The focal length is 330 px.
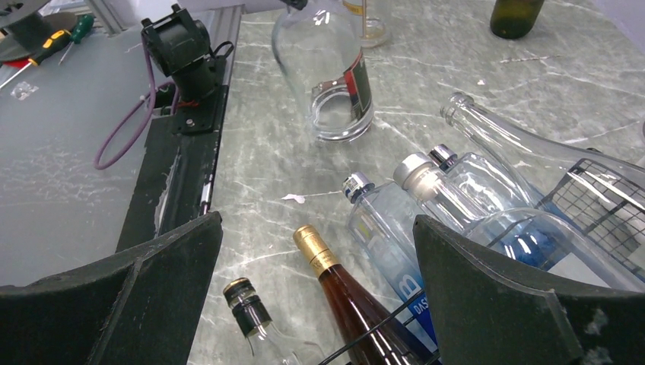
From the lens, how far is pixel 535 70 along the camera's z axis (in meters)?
0.543

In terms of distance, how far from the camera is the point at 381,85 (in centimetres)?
56.2

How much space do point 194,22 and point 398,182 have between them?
1.341 ft

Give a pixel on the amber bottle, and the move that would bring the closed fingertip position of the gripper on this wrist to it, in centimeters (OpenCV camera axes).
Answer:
(342,293), offset (2.0, 9.3, 18.0)

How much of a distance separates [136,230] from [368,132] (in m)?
0.358

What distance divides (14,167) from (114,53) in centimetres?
30.5

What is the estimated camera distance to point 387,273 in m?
0.336

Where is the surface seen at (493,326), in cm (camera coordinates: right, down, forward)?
(3.9, 3.4, 7.7)

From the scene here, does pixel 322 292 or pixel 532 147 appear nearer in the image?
pixel 532 147

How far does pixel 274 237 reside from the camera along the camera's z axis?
16.75 inches

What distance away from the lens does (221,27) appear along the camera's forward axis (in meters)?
0.719

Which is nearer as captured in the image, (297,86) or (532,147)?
(532,147)

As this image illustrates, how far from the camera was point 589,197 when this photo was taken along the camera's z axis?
23.9 cm

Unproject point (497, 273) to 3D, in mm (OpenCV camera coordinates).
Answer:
(42, 23, 81)

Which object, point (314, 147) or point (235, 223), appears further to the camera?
point (314, 147)

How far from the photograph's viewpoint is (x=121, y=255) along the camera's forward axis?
0.311ft

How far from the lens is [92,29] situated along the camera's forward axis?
77.6 centimetres

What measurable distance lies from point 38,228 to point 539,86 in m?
0.788
